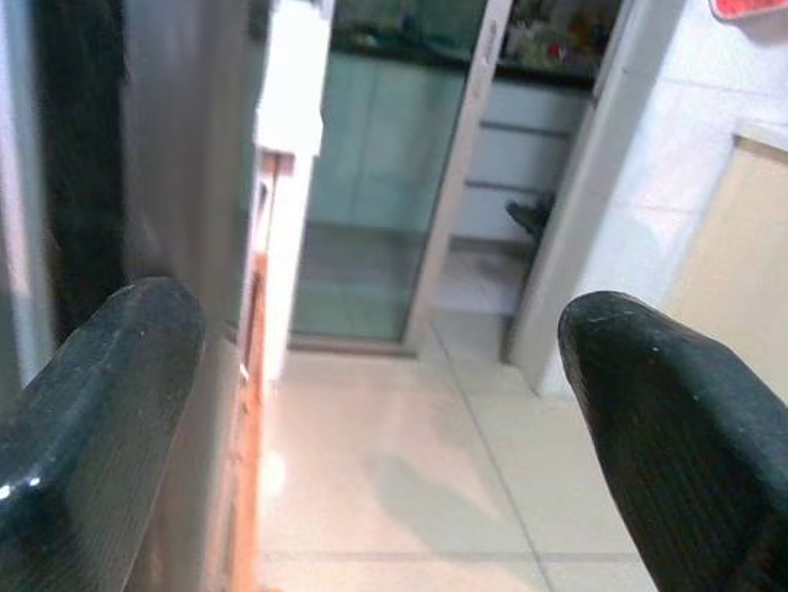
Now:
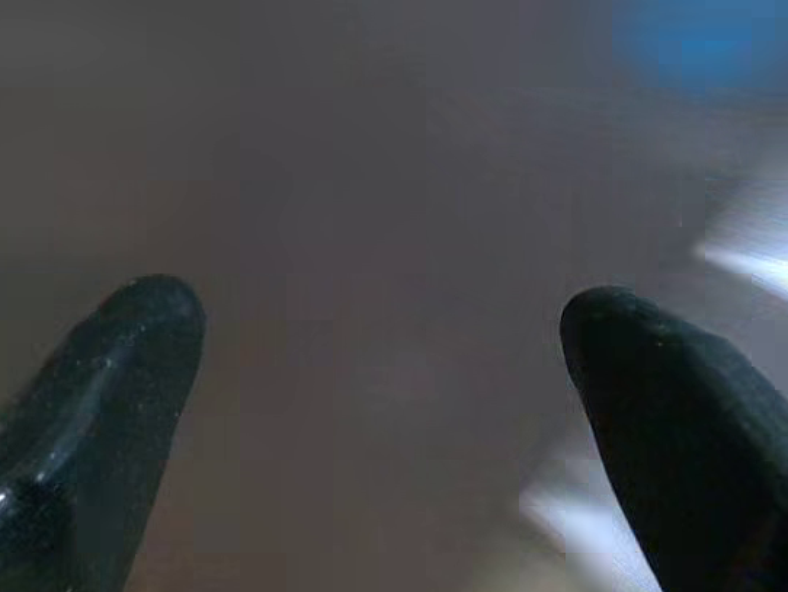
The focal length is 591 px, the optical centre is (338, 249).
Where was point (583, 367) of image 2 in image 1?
on the gripper
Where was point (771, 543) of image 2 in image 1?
on the gripper
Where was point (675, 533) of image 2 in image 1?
on the gripper
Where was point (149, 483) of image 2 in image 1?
on the gripper
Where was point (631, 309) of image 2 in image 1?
on the gripper
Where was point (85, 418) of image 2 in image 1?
on the gripper
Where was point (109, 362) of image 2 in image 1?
on the gripper
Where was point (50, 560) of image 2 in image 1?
on the gripper
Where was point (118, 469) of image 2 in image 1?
on the gripper
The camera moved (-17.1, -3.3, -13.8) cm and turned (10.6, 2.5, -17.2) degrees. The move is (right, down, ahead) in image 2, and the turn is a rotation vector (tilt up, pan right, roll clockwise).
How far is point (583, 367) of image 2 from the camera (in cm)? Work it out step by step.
In image 1: it moves with the camera, so can't triangulate
Depth ≈ 9.4 cm
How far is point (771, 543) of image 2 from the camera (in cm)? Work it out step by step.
In image 1: it moves with the camera, so can't triangulate
Depth ≈ 5.9 cm
